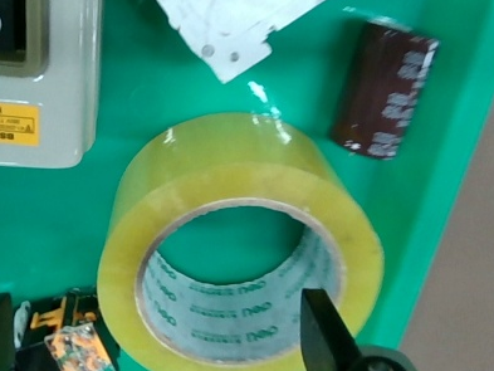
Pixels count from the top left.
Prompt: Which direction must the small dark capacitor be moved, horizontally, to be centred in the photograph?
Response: left

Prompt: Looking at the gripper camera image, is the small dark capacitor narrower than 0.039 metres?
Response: yes

